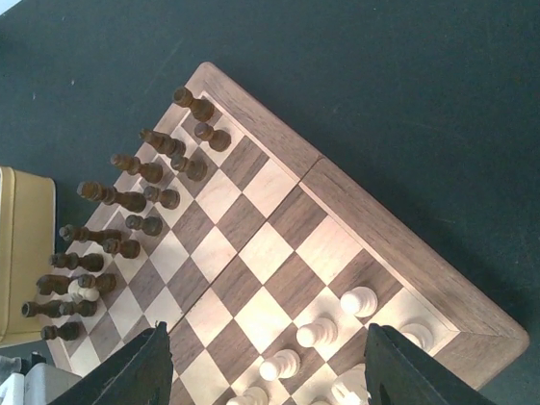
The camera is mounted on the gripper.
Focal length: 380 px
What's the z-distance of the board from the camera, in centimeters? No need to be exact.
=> approximately 25 cm
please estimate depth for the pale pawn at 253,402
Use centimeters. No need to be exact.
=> approximately 22 cm
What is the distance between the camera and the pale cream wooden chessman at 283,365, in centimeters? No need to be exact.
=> approximately 21 cm
